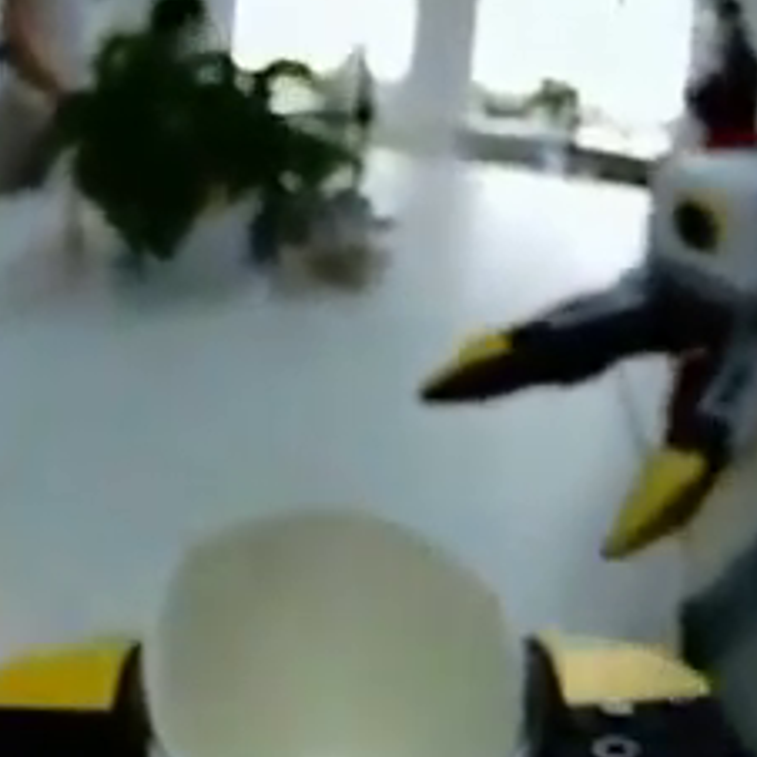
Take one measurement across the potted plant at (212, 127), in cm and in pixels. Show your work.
Actual size ≈ 29.7 cm
Endpoints: (98, 214), (295, 64)
Size in pixels = √((295 - 98)² + (214 - 64)²) = 248 px
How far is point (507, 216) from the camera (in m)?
1.360
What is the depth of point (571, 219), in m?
1.362
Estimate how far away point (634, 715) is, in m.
0.082
